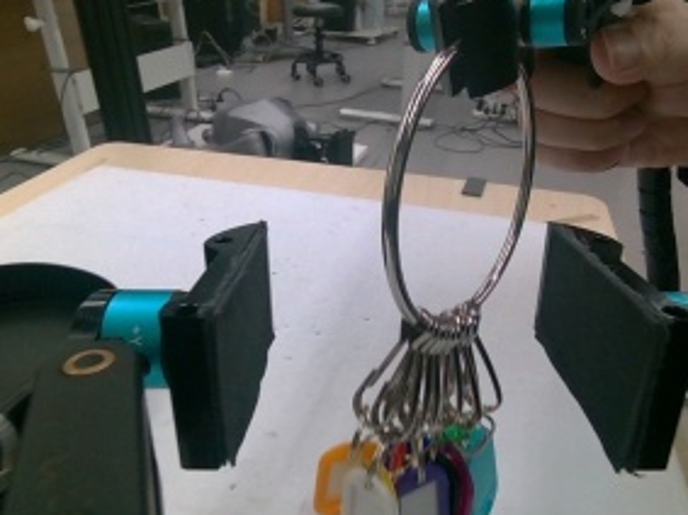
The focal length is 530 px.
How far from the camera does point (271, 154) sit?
189.4 centimetres

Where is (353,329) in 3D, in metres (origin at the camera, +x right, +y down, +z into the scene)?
(0.006, 0.045, 0.329)

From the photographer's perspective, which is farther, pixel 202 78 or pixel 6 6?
pixel 202 78

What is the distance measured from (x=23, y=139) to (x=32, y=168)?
0.913ft

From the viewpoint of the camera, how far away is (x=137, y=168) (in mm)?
588

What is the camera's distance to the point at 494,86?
132mm

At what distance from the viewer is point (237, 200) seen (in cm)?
48.4

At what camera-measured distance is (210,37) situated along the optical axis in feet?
12.03

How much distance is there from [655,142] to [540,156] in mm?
52

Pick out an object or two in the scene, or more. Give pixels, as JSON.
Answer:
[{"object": "key ring", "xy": [458, 185]}]

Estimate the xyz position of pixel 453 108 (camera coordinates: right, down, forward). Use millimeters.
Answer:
(612, -835, 2927)

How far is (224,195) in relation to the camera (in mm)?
495

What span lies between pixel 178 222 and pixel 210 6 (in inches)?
148.70

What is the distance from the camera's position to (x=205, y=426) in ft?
0.25

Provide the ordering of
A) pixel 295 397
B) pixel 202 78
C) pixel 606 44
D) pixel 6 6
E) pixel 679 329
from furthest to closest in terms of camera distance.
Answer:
pixel 202 78 > pixel 6 6 > pixel 295 397 > pixel 606 44 > pixel 679 329

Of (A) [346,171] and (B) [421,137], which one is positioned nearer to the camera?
(A) [346,171]

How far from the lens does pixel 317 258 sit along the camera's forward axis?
15.74 inches

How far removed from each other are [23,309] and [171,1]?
250.4 cm
